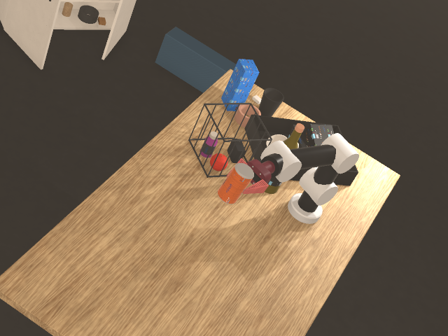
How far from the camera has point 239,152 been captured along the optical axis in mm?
3153

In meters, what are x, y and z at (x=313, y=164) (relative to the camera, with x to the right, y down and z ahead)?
(0.297, -0.010, 2.875)

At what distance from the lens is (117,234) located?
2.75 meters

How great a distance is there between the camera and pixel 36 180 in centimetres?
408.9

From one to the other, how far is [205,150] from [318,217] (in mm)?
470

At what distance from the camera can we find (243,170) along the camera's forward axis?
2610 millimetres

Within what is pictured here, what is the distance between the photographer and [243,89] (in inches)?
131.34

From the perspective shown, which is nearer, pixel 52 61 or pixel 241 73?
pixel 241 73

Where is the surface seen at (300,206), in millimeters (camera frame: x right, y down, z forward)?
(271, 135, 3079)

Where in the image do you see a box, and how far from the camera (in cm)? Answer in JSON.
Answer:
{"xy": [236, 150], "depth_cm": 315.3}

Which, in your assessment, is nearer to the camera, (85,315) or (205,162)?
(85,315)

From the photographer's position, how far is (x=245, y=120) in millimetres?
3337

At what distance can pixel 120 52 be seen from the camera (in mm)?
5028

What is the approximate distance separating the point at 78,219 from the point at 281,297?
0.69m

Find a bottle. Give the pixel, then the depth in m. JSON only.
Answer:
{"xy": [209, 145], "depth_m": 3.114}

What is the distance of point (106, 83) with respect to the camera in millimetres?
4780

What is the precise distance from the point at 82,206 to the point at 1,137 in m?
1.58

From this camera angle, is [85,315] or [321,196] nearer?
[85,315]

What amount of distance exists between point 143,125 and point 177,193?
5.629ft
